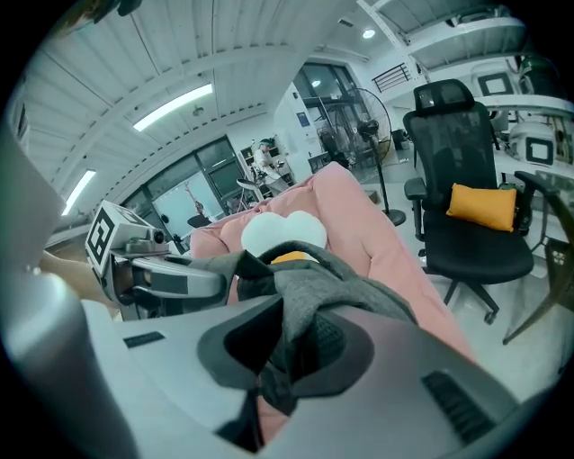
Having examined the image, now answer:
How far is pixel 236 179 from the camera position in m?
3.452

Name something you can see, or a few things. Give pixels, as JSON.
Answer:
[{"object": "cloth", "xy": [327, 290]}]

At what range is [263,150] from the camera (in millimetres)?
2771

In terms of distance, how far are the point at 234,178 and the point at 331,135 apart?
10.024 feet

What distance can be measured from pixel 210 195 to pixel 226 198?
0.441 metres

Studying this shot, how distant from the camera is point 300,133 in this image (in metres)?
3.412

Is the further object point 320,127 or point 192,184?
point 320,127

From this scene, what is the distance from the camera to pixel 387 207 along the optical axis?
140.1 cm

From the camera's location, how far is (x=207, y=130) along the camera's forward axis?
2.620 m

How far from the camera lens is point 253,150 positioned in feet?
9.180

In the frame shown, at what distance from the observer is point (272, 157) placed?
9.735ft

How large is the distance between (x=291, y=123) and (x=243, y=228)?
13.420 feet

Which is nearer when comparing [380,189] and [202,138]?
[380,189]

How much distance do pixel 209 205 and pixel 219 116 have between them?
2268mm

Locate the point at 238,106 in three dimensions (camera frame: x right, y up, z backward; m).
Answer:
(-1.158, 2.916, -2.493)

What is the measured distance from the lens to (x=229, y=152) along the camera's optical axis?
3.224 m

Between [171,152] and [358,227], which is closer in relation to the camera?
[358,227]

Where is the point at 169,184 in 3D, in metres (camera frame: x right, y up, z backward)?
(-3.112, 1.175, -2.877)
